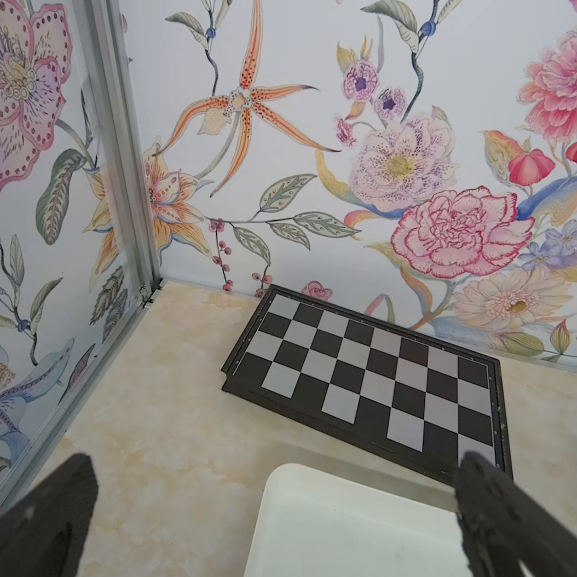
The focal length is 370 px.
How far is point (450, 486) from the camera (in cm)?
38.5
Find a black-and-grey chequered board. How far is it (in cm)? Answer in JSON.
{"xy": [397, 391], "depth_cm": 42.4}
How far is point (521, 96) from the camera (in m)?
0.370
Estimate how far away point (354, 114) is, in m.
0.414
